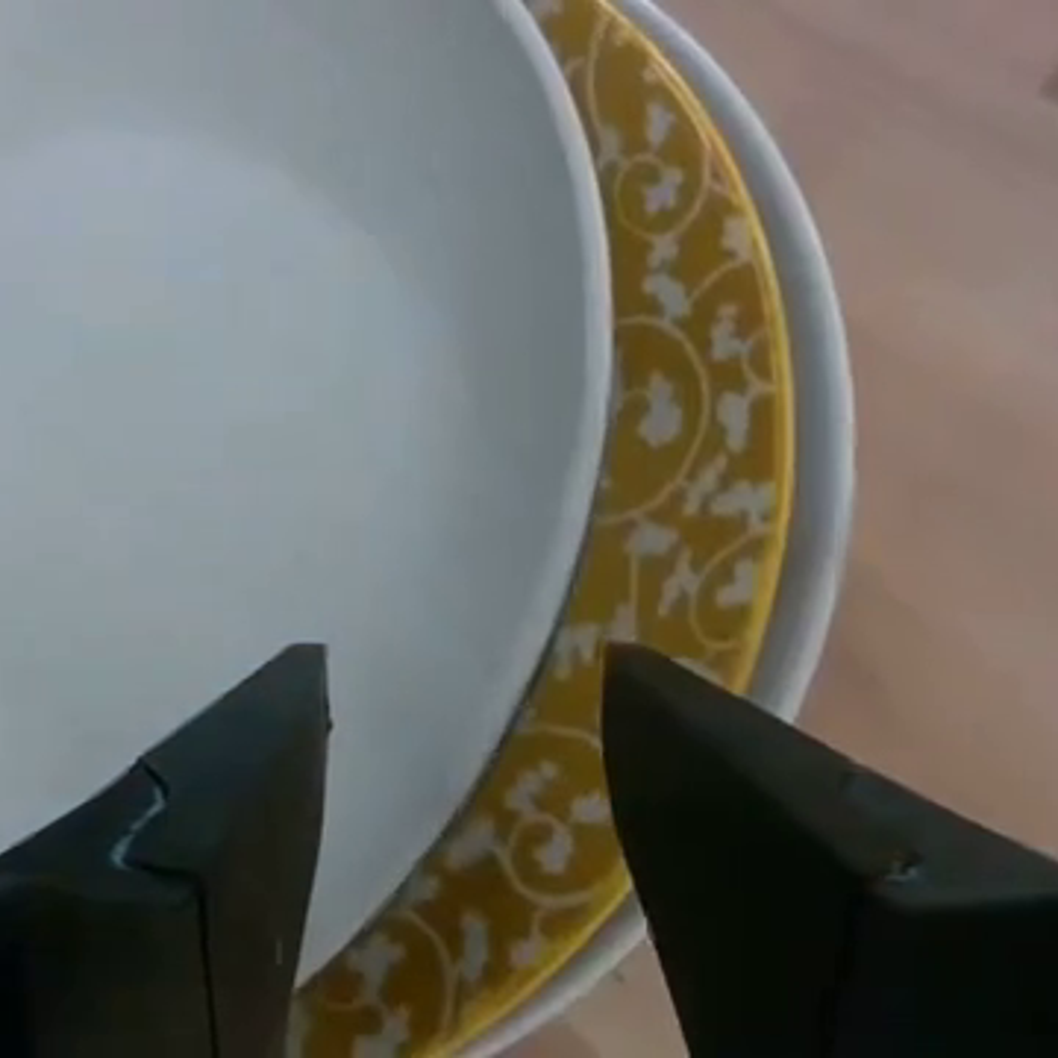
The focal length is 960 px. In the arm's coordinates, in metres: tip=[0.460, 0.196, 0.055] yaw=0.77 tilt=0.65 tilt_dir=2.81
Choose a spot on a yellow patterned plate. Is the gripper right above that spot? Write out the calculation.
Yellow patterned plate: pixel (512, 891)
Spot straight below the gripper: (547, 692)
Error right in the picture ≈ -0.005 m
Error up in the picture ≈ -0.026 m
Picture right, in the arm's axes = (cos(yaw), sin(yaw)) = (cos(0.77), sin(0.77)) = (0.718, 0.696)
Picture up, in the arm's axes = (-sin(yaw), cos(yaw)) = (-0.696, 0.718)
Move = error right × picture right + error up × picture up = -0.005 × (0.718, 0.696) + (-0.026) × (-0.696, 0.718) = (0.015, -0.022) m
Goal = tip + move = (0.460, 0.196) + (0.015, -0.022) = (0.475, 0.174) m
Length of the move = √(0.015² + (-0.022)²) = 0.027 m
Lined up (within 0.02 m)? 0.027 ≥ 0.02, so no
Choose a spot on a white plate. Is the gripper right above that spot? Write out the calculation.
White plate: pixel (80, 383)
Spot straight below the gripper: (547, 692)
Error right in the picture ≈ -0.078 m
Error up in the picture ≈ 0.053 m
Picture right, in the arm's axes = (cos(yaw), sin(yaw)) = (cos(0.77), sin(0.77)) = (0.718, 0.696)
Picture up, in the arm's axes = (-sin(yaw), cos(yaw)) = (-0.696, 0.718)
Move = error right × picture right + error up × picture up = -0.078 × (0.718, 0.696) + 0.053 × (-0.696, 0.718) = (-0.093, -0.016) m
Goal = tip + move = (0.460, 0.196) + (-0.093, -0.016) = (0.367, 0.180) m
Length of the move = √((-0.093)² + (-0.016)²) = 0.094 m
Lined up (within 0.02 m)? 0.094 ≥ 0.02, so no
